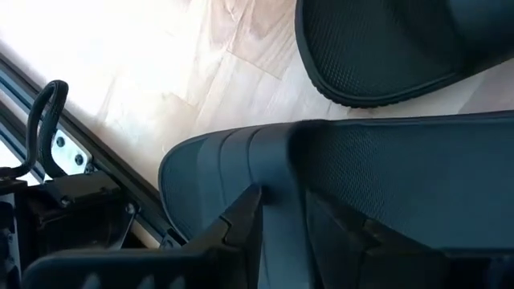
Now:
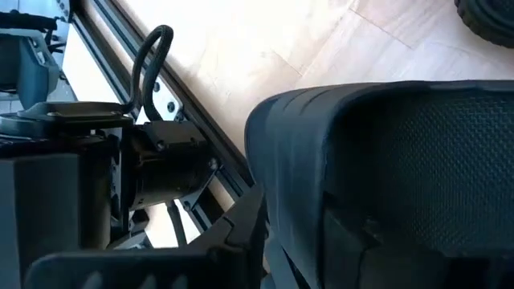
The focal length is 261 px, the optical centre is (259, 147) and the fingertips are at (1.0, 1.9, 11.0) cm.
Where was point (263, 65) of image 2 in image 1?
[164, 106]
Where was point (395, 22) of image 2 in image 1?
[262, 58]
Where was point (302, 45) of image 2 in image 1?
[195, 84]
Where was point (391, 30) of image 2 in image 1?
[261, 65]
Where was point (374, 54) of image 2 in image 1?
[252, 87]
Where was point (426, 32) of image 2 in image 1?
[286, 64]
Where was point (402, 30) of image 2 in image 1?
[269, 64]
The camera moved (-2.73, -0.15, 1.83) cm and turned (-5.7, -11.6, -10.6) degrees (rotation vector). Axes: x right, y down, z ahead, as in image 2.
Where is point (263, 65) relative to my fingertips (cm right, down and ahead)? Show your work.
Match in image 1: (164, 106)
Lens distortion: small
Without the rotation = (164, 106) rotated by (5.7, 11.6, 10.6) degrees = (230, 70)
Shift in x = 230 − 263 = -33 px
Pixels from centre = 230 − 259 = -29 px
Depth = (focal length × move right − pixels from centre × move ahead) / shift = (261 × (-2.73) − (-29) × 1.83) / (-33) = (-712.53 − (-53.07)) / (-33) = -659.46 / (-33) = 20.0 cm
Right of the camera = (x − centre x) × depth / focal length = (263 − 259) × 20.0 / 261 = 0.3 cm
Down from the camera = (y − centre y) × depth / focal length = (65 − 147) × 20.0 / 261 = -6.3 cm
From the fingertips = (right, down, depth) − fingertips = (0.3, -6.3, 20.0) − (1.0, 1.9, 11.0) = (-0.7, -8.2, 9.0) cm
Would closing now pinch that exact spot? no
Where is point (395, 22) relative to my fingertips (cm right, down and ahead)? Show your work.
Match in image 1: (262, 58)
Lens distortion: small
Without the rotation = (262, 58) rotated by (5.7, 11.6, 10.6) degrees = (337, 32)
Shift in x = 337 − 395 = -58 px
Pixels from centre = 337 − 259 = 78 px
Depth = (focal length × move right − pixels from centre × move ahead) / shift = (261 × (-2.73) − 78 × 1.83) / (-58) = (-712.53 − 142.74) / (-58) = -855.27 / (-58) = 14.7 cm
Right of the camera = (x − centre x) × depth / focal length = (395 − 259) × 14.7 / 261 = 7.7 cm
Down from the camera = (y − centre y) × depth / focal length = (22 − 147) × 14.7 / 261 = -7.0 cm
From the fingertips = (right, down, depth) − fingertips = (7.7, -7.0, 14.7) − (1.0, 1.9, 11.0) = (6.7, -8.9, 3.7) cm
Would closing now pinch that exact spot? no
